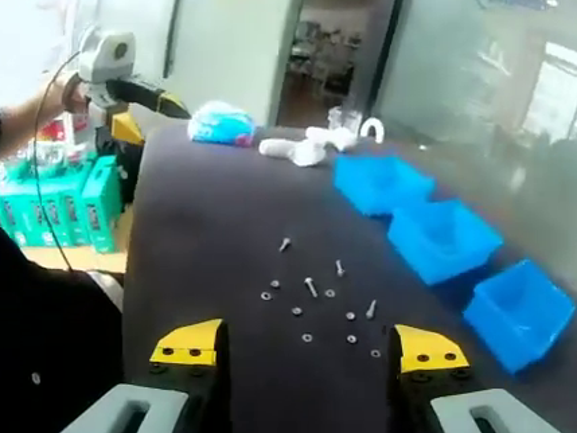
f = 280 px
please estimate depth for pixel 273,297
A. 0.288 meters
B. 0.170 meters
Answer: A.
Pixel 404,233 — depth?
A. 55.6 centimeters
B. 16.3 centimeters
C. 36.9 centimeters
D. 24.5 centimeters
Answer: C.
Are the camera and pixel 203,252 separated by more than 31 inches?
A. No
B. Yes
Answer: A.
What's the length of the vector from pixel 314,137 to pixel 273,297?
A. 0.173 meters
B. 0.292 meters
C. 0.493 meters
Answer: C.
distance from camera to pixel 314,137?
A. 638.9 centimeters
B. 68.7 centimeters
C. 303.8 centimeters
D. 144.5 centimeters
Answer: B.
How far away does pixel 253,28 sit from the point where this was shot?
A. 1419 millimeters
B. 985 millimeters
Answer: A.
